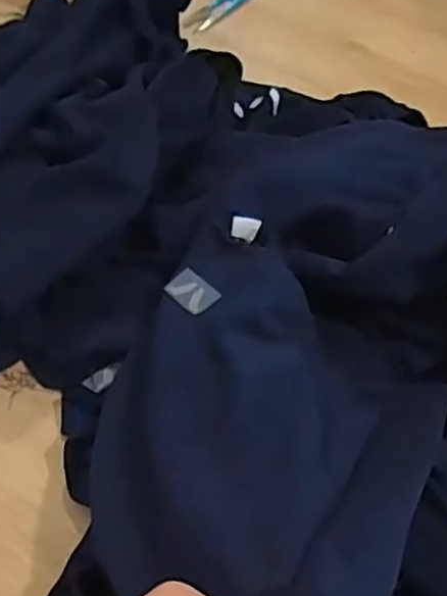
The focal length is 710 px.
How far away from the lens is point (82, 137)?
0.60 meters

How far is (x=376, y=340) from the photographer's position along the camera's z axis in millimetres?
582

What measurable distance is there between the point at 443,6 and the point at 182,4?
330 millimetres

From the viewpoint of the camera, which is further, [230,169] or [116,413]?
[230,169]

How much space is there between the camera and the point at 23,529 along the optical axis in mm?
551

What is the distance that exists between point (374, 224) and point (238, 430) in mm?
224

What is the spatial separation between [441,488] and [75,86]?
18.25 inches

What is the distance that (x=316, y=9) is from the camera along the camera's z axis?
0.89 meters

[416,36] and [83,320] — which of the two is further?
[416,36]

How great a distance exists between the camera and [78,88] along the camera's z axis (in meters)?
0.66

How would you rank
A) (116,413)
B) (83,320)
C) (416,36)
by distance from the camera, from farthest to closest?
(416,36), (83,320), (116,413)

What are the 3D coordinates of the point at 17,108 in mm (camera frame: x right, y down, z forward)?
(-183, -167, 627)

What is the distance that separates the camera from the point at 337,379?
1.783ft

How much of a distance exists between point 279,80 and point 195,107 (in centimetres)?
20.1

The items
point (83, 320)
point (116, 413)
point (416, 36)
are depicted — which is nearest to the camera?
point (116, 413)

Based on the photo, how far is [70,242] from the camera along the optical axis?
2.020ft

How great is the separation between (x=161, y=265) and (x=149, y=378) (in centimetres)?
12.8

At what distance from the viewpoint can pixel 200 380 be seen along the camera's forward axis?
514mm

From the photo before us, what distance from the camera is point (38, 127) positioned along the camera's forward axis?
24.64 inches

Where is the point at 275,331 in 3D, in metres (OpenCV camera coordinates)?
(0.038, 0.026, 0.535)

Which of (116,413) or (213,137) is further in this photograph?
(213,137)

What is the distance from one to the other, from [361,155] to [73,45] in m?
0.28

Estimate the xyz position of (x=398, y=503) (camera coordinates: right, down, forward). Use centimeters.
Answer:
(10.9, 12.9, 44.3)
